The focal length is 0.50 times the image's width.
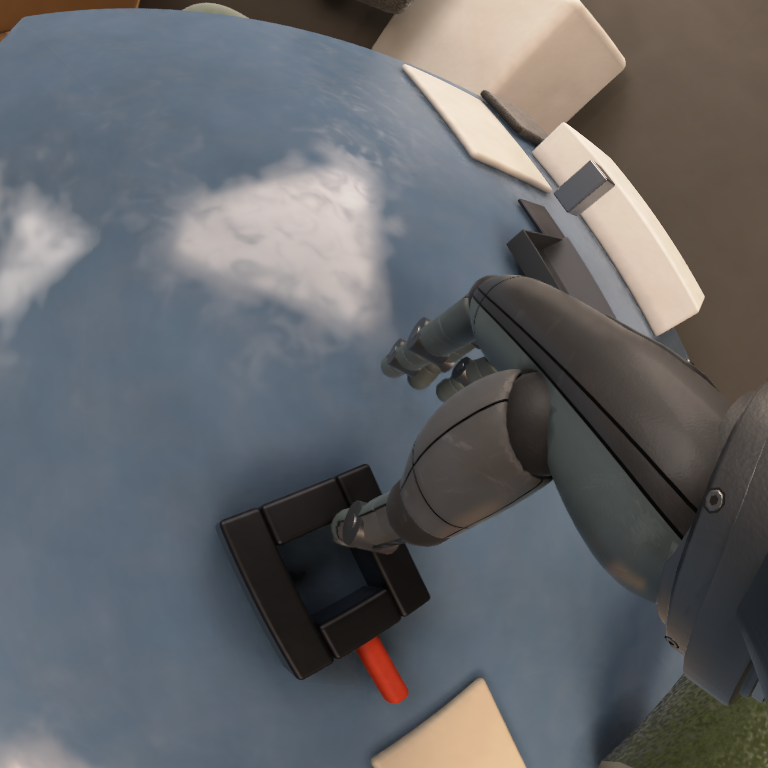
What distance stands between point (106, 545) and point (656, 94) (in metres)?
2.003

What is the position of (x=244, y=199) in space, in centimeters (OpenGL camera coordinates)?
(-11.6, 15.4, -28.1)

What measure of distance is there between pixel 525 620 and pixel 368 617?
16.0cm

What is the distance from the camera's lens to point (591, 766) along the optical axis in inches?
8.36

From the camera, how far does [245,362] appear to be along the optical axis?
0.751ft

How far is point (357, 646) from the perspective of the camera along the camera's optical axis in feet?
0.540

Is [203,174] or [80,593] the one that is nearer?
[80,593]

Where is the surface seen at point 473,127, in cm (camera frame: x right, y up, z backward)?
(17.2, 49.4, -61.3)

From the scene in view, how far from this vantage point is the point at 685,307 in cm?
64.4

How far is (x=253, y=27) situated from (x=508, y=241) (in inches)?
23.89

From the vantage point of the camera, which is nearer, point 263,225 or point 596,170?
point 263,225

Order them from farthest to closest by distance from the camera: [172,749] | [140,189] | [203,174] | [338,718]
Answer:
1. [203,174]
2. [140,189]
3. [338,718]
4. [172,749]

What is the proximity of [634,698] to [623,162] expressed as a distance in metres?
1.782

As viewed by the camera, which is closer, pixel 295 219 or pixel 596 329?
pixel 596 329

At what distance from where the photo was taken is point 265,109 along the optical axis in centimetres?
35.0

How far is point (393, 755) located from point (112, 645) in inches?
6.80

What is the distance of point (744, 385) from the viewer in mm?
1039

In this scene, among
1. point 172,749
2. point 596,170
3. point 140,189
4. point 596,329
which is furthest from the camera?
point 596,170

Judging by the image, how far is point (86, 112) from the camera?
0.744ft

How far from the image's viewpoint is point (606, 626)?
296mm

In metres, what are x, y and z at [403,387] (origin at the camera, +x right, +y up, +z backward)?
(0.014, -0.003, -0.285)

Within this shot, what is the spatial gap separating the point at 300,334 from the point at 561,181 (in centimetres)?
84.8

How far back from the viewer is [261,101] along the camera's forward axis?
1.162 ft
